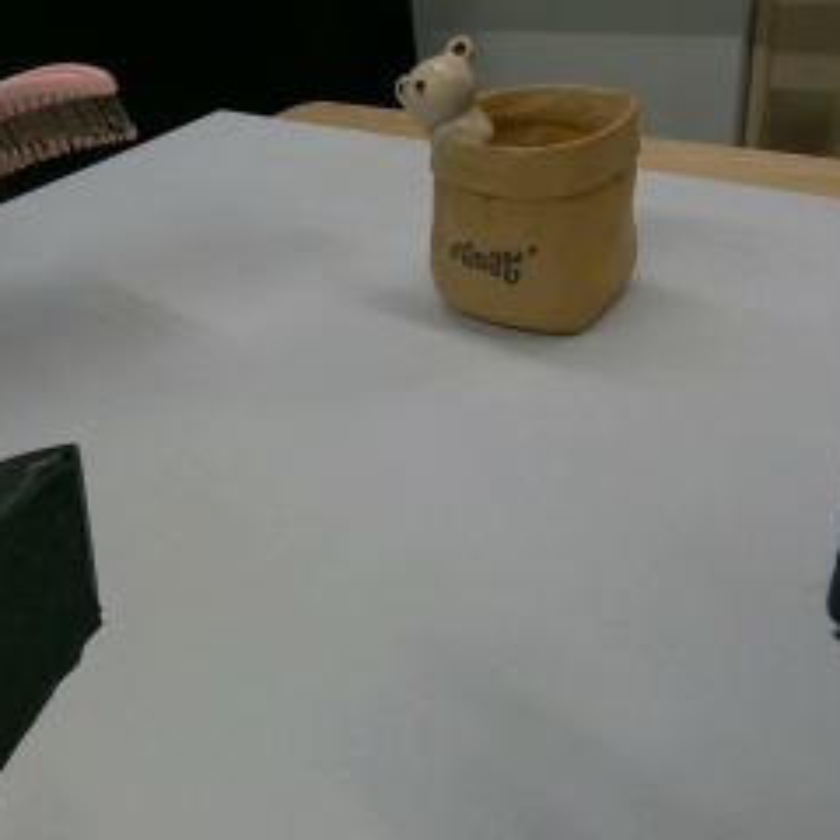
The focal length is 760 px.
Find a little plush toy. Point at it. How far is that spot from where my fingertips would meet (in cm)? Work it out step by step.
Where the fingertips would meet: pixel (450, 463), depth ≈ 11.2 cm
Little plush toy: pixel (435, 89), depth ≈ 26.9 cm
Forward = object depth - fingertip depth = 26.9 - 11.2 = 15.7 cm
Right of the fingertips ≈ 0.7 cm
Down from the fingertips ≈ -12.3 cm
Total distance = sqrt(forward^2 + right^2 + down^2) = sqrt(15.7^2 + 0.7^2 + (-12.3)^2) = 20.0 cm
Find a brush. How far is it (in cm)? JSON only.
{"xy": [43, 113], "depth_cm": 30.6}
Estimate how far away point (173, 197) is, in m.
0.519
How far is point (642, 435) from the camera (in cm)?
24.9
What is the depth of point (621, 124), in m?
0.260
